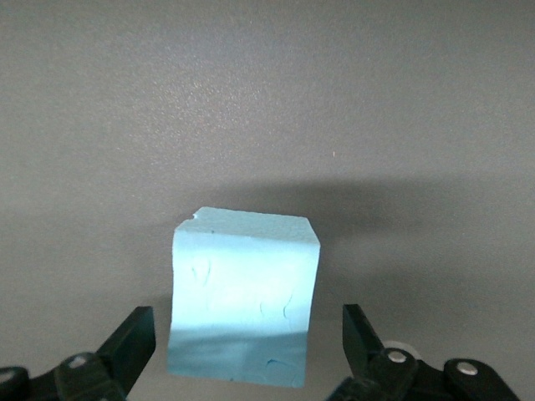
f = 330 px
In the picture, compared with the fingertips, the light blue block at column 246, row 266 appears higher.
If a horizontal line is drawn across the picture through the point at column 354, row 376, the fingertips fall above it.
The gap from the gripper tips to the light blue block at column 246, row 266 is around 5.7 centimetres.
